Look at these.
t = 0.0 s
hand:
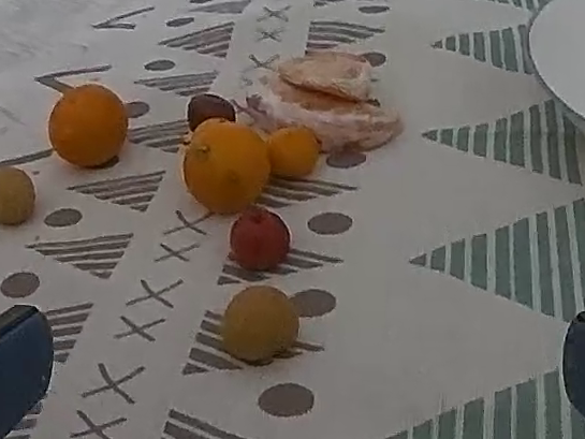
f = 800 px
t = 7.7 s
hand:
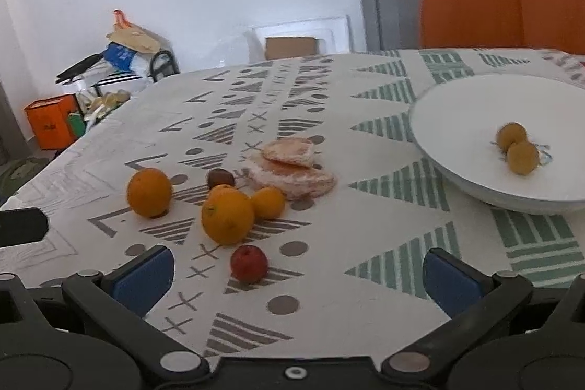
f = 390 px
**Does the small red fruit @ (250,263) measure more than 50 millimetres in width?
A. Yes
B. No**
B

